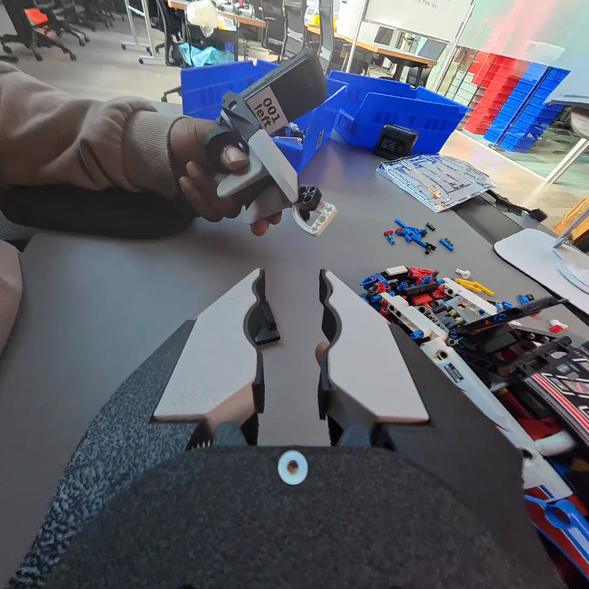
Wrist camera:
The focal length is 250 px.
Between the spot at pixel (x=52, y=353) and the spot at pixel (x=68, y=233), how much farther out is the latter in millimetres? Tell me briefly.
79 mm more distance.
Is the spot at pixel (x=84, y=107) more than 500 mm from where the picture was taken?
nope
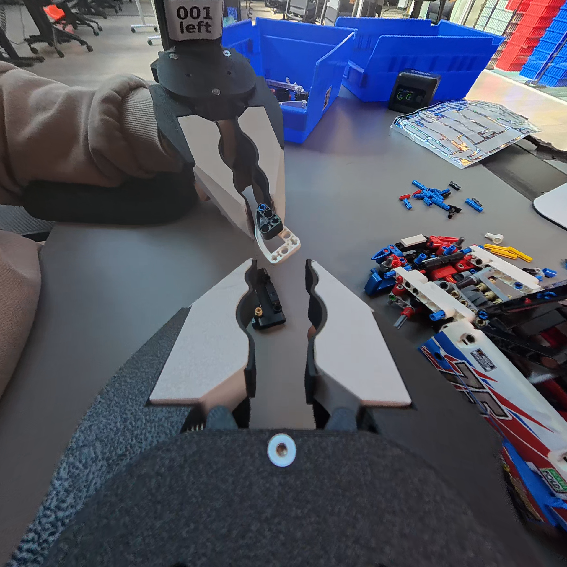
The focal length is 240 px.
Is the spot at pixel (x=26, y=105) more than 500 mm from where the picture was taken?
nope
